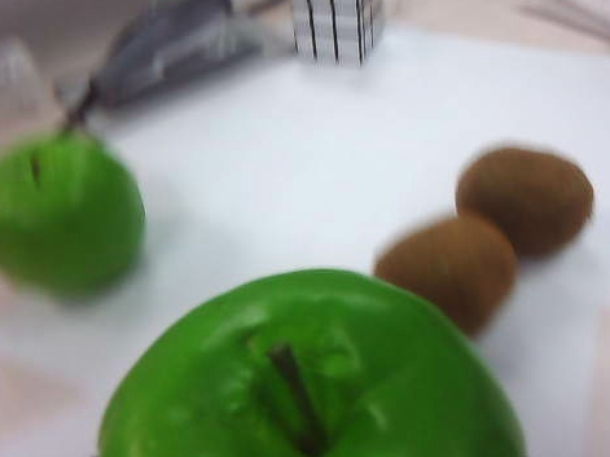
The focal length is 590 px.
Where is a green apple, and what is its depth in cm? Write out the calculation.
Position in the image: (57, 212)
Opposite edges: (11, 147), (106, 282)
Apparent span = √((106 − 11)² + (282 − 147)²) = 165 px
Physical span ≈ 8.2 cm
Depth = focal length × physical span ÷ apparent span = 590 × 8.2 ÷ 165 = 29.3 cm
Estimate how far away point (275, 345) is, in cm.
9.7
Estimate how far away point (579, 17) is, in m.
0.511
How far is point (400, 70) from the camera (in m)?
0.473
